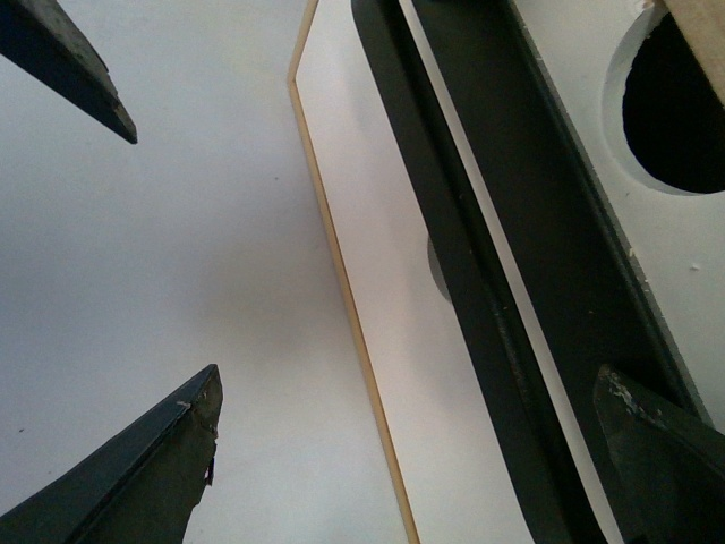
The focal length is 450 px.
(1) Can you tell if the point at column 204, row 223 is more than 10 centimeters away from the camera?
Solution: yes
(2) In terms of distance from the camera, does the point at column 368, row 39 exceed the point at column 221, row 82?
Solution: no
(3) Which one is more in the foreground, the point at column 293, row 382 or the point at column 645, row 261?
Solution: Should be the point at column 645, row 261.
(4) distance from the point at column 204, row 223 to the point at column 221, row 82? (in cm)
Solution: Looks like 10 centimeters.
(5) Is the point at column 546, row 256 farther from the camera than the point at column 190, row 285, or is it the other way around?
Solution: the point at column 190, row 285
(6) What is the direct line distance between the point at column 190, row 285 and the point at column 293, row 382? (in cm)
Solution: About 7 centimeters apart.
